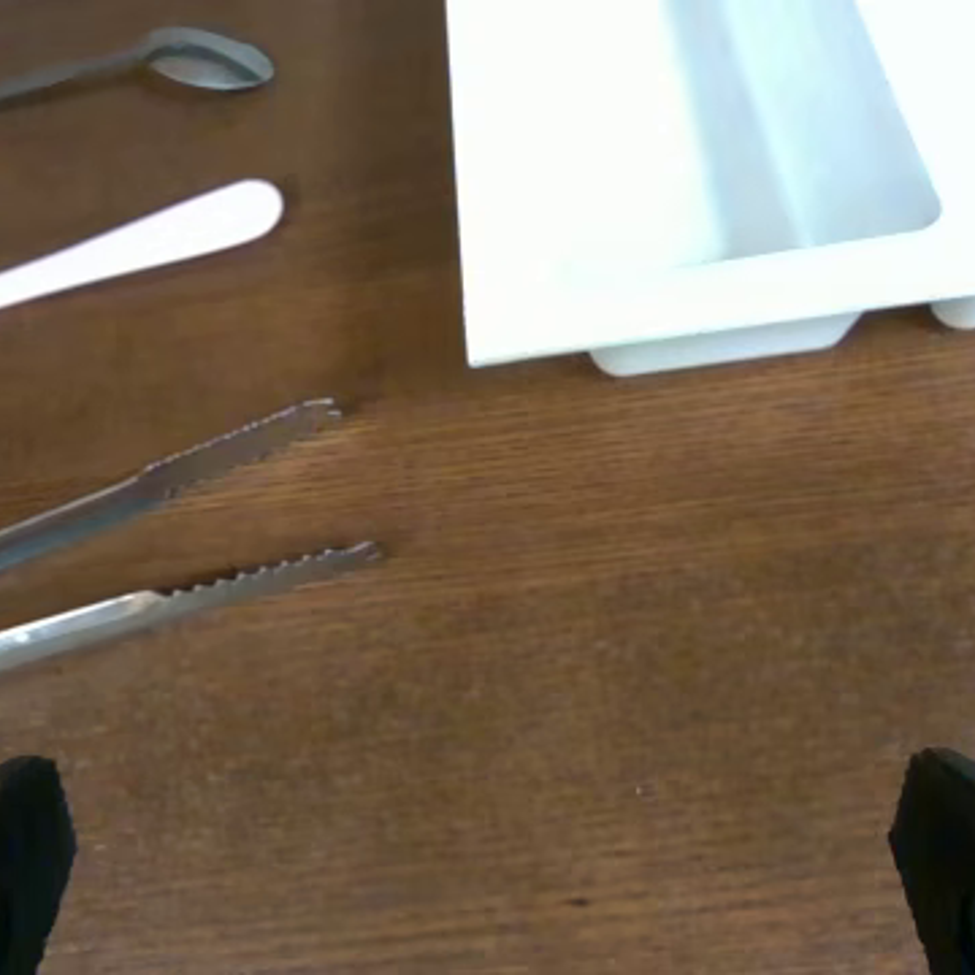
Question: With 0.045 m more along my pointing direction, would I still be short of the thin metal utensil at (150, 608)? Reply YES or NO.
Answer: YES

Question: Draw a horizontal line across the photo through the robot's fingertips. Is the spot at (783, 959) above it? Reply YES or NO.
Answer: NO.

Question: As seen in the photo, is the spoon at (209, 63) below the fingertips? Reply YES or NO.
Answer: NO.

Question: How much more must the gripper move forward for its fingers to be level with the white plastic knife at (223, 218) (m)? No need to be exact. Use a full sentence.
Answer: The remaining forward travel before the fingers are even with the white plastic knife at (223, 218) is 0.19 m.

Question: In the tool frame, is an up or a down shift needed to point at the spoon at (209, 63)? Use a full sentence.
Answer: In the end effector's frame, pointing straight at the spoon at (209, 63) requires the gripper to move up.

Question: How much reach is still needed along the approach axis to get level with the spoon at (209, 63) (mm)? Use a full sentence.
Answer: To be level with the spoon at (209, 63), the gripper must still advance 250 mm.

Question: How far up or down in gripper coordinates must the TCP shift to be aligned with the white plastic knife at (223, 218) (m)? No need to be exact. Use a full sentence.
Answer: In the tool frame, the vertical correction needed to align with the white plastic knife at (223, 218) is 0.03 m up.

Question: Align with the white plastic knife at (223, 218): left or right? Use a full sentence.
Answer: Relative to the end effector, the white plastic knife at (223, 218) falls on the left.

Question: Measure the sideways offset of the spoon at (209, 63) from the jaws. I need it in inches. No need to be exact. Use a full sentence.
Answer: The TCP must translate sideways to align with the spoon at (209, 63), by 4 in to the left.

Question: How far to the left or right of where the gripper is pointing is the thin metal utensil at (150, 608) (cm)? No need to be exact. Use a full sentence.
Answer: The lateral move that lines the hand up with the thin metal utensil at (150, 608) is 8 cm to the left.

